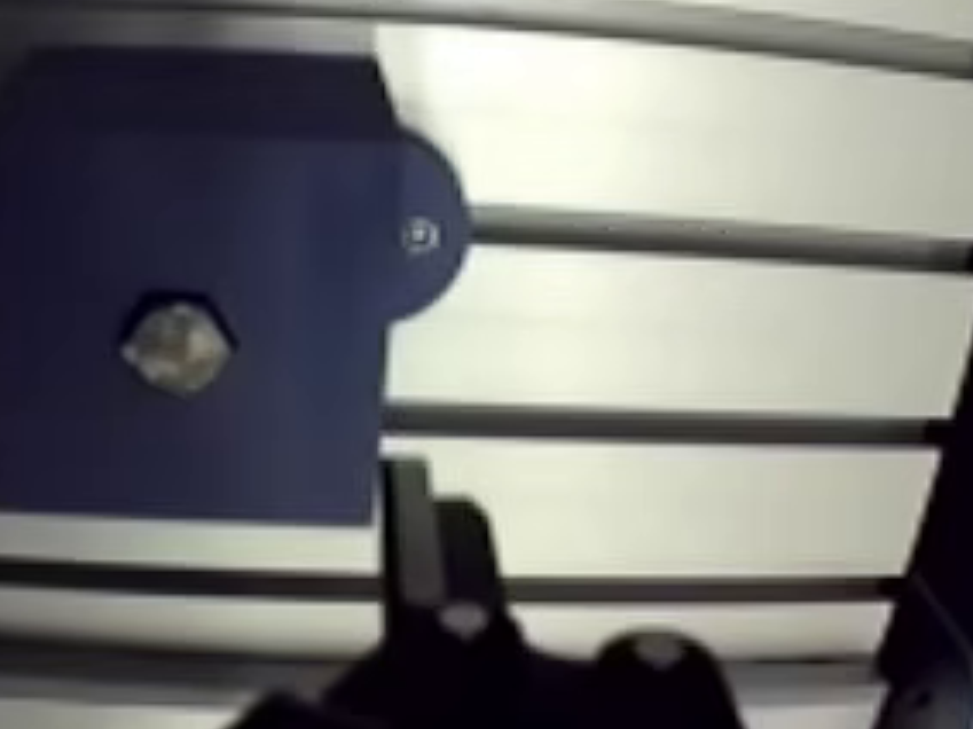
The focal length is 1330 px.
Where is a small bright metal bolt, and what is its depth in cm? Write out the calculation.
Pixel: (177, 342)
Endpoints: (147, 314), (213, 380)
Span in pixels = sqrt((213 - 147)^2 + (380 - 314)^2) = 93 px
Physical span ≈ 1.6 cm
Distance from the camera = focal length * physical span / span in pixels = 1330 * 1.6 / 93 = 22.9 cm
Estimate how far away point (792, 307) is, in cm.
30.9
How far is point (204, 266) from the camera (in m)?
0.23
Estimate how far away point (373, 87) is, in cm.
25.3
